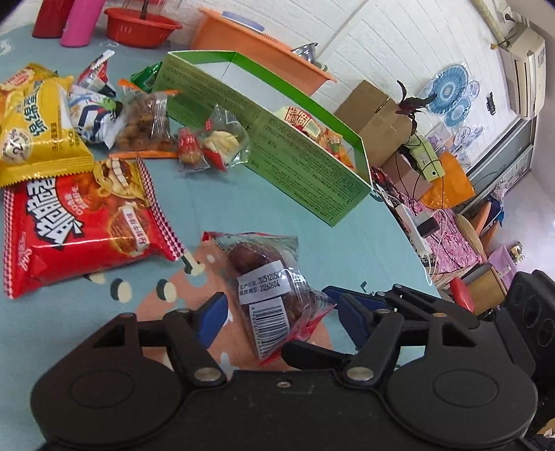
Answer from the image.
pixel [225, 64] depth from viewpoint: 14.3 inches
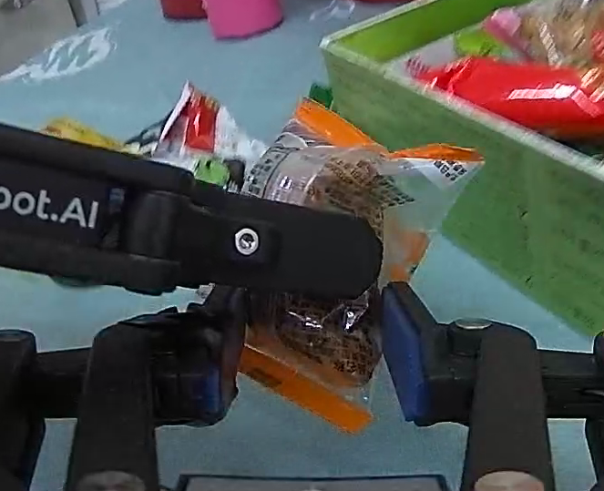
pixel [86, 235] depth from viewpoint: 3.0 inches
